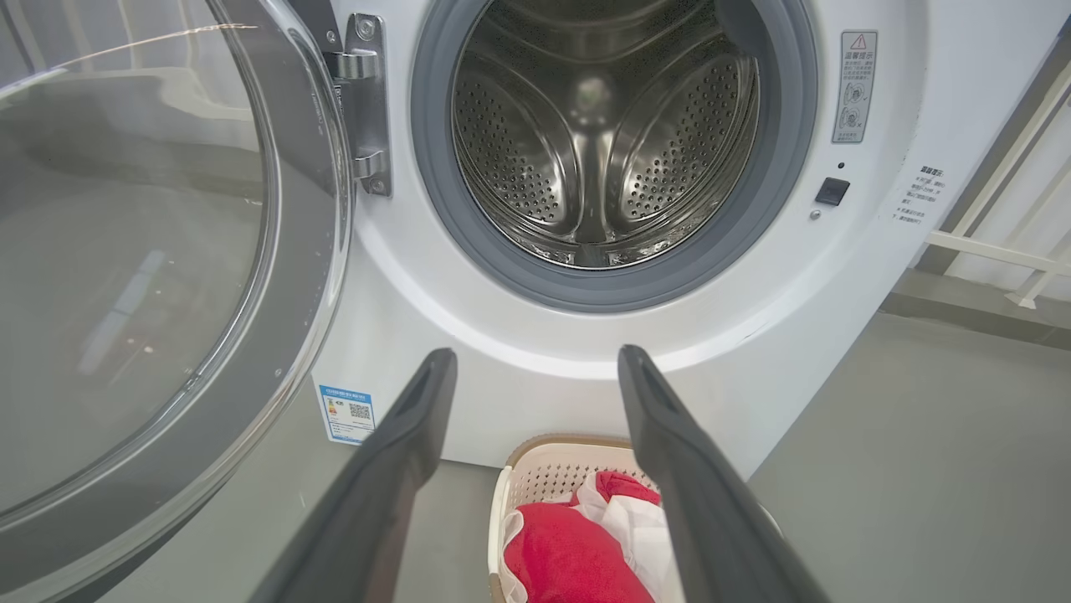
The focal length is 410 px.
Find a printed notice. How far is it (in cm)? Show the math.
Location: (857, 40)
Edge pixels: (849, 142), (860, 31)
Apparent size = sqrt((860 - 849)^2 + (142 - 31)^2) = 112 px
Real size: about 8.7 cm
Distance from the camera = focal length * real size / apparent size = 410 * 8.7 / 112 = 31.8 cm
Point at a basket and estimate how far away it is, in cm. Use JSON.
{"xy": [548, 467], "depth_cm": 53.2}
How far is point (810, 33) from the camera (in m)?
0.313
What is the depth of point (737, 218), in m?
0.401
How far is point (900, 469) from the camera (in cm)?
73.9
